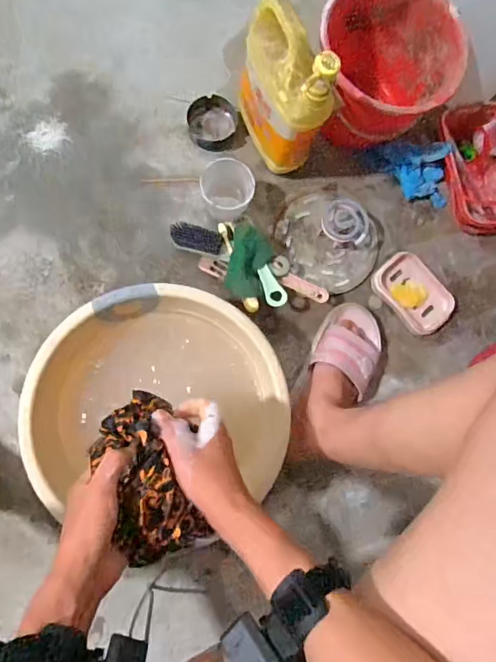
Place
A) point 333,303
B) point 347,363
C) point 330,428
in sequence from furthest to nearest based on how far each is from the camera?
point 333,303
point 347,363
point 330,428

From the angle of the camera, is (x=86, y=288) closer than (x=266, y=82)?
No

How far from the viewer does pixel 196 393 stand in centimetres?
61.8

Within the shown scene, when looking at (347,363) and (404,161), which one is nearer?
(347,363)

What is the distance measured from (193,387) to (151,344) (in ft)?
0.27

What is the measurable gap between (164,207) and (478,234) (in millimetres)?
506

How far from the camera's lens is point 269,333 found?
68.5cm

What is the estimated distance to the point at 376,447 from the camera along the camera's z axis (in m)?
0.47

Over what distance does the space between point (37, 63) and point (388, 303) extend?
65.6cm

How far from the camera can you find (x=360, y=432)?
49.1 centimetres

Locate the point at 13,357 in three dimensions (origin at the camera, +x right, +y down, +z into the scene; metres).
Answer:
(-0.335, 0.037, 0.643)

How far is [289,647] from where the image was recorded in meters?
0.32

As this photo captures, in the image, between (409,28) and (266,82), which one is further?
(409,28)

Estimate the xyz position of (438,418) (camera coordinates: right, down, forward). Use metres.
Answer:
(0.160, 0.073, 0.382)

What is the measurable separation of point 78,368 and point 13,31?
534 mm

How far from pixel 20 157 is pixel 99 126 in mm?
124

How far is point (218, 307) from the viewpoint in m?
0.58

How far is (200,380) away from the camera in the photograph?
620mm

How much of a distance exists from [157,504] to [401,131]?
2.174 ft

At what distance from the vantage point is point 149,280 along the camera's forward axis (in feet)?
2.25

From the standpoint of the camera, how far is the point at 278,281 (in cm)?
66.1

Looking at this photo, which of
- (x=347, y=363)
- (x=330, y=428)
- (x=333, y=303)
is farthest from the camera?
(x=333, y=303)

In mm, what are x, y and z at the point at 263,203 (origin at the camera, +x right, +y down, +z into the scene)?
(25, -200, 704)
